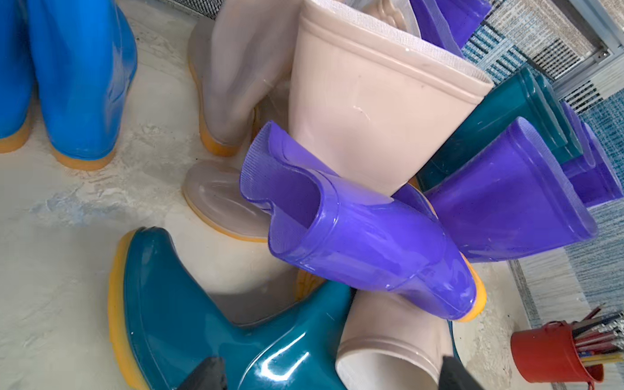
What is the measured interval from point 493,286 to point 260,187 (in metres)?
0.648

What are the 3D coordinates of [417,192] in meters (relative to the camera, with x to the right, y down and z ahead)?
(0.156, -0.004, 0.430)

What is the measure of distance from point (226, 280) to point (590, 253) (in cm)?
80.3

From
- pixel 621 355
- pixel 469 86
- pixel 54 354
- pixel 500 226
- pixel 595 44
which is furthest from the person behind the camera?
pixel 595 44

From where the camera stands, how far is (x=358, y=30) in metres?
0.227

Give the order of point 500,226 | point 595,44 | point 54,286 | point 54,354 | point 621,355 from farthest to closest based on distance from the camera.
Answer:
point 595,44
point 621,355
point 500,226
point 54,286
point 54,354

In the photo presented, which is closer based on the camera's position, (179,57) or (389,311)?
(389,311)

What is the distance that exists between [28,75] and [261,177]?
10.27 inches

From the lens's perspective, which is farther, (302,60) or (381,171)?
(381,171)

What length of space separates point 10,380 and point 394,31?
0.415 m

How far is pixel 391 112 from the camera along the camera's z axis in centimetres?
26.4

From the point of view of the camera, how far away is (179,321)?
0.258m

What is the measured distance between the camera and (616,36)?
2.026ft

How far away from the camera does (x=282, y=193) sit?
199 millimetres

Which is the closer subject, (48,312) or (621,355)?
(48,312)

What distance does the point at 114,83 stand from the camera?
28.3 centimetres

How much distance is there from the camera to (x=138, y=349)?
0.237 metres

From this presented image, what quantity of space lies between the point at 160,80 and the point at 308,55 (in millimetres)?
304

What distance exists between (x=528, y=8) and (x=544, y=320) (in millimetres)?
683

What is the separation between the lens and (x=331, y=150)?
0.299 meters

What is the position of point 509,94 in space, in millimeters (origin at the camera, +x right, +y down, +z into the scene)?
(358, -171, 520)

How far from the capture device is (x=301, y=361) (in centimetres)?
27.9

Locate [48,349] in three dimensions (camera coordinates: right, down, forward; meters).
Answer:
(-0.228, 0.127, 0.277)
